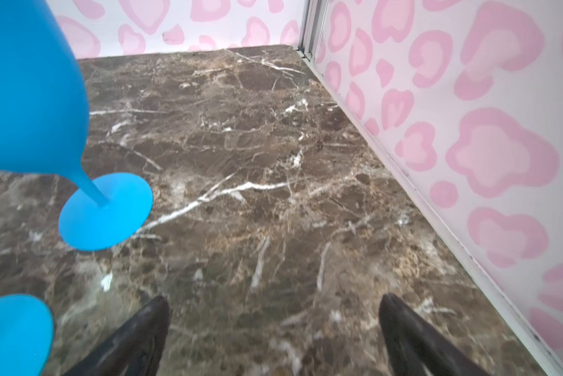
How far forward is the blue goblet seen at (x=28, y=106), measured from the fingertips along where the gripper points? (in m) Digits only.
0.039
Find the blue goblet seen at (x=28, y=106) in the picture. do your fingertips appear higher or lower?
lower
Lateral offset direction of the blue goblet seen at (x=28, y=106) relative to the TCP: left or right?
left
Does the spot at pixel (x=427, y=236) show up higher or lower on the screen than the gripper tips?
higher
